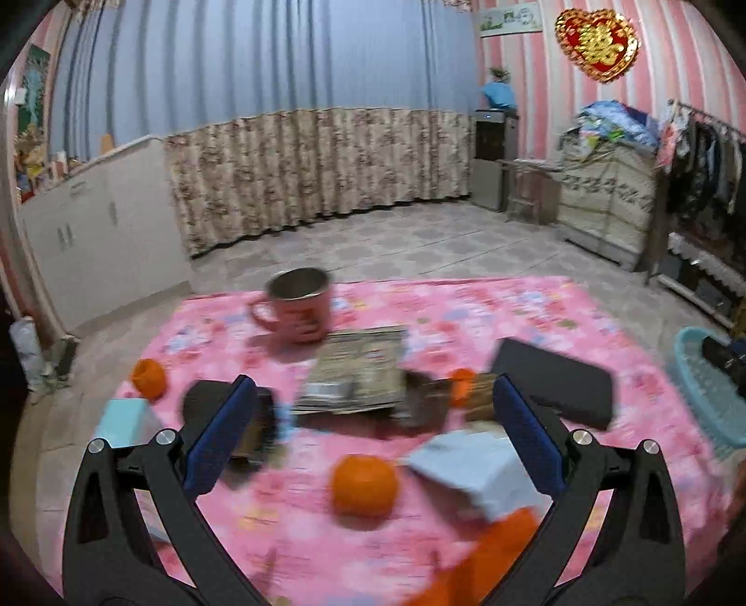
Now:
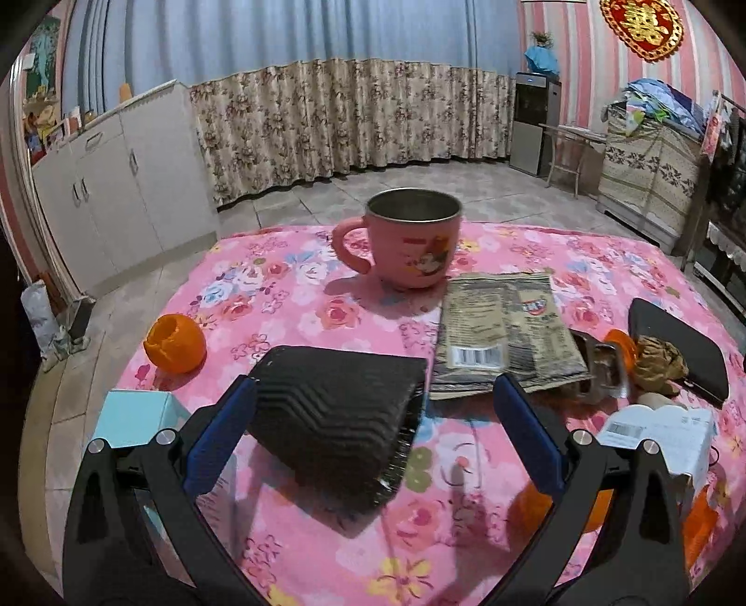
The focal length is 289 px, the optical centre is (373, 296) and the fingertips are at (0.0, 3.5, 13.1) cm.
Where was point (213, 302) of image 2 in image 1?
[174, 350]
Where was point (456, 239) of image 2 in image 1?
[329, 306]
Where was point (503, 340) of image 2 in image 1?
[344, 379]
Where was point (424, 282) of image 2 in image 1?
[306, 338]
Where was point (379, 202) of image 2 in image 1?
[279, 281]
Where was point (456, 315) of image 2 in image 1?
[321, 361]
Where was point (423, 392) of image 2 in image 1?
[275, 410]
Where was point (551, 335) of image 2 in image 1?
[381, 376]
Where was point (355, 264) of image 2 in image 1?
[266, 325]
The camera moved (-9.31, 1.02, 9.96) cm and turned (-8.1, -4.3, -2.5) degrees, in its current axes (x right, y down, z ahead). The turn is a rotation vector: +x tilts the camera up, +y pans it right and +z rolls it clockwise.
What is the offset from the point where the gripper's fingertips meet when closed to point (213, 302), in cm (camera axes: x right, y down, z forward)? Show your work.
In image 1: (174, 350)
Lens distortion: too large to triangulate
Estimated depth ~ 25.0 cm
Right of the camera ~ -15.5 cm
Down from the camera ~ 0.5 cm
From the fingertips = (right, down, depth) - fingertips = (-15.5, 0.5, 25.0) - (0.0, 3.5, 13.1) = (-15.5, -3.0, 11.9) cm
If I closed now, would that point be between the fingertips? no
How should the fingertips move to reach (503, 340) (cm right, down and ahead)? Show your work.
In image 1: (344, 379)
Lens distortion: too large to triangulate
Estimated depth ~ 17.1 cm
Right of the camera ~ 8.4 cm
Down from the camera ~ 2.8 cm
From the fingertips = (right, down, depth) - fingertips = (8.4, 2.8, 17.1) - (0.0, 3.5, 13.1) = (8.4, -0.7, 4.0) cm
If I closed now, would that point be between the fingertips? no
